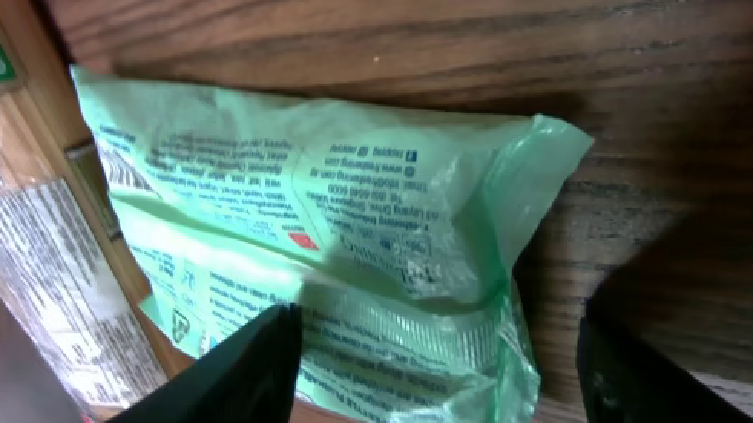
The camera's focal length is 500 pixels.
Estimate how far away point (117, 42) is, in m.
0.13
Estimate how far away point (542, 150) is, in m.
0.08
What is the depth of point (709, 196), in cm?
7.5
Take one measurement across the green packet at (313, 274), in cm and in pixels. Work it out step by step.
Real size ≈ 6.4 cm
Endpoints: (301, 398), (332, 99)
Size in the image = sqrt((332 - 301)^2 + (398 - 99)^2) = 301 px
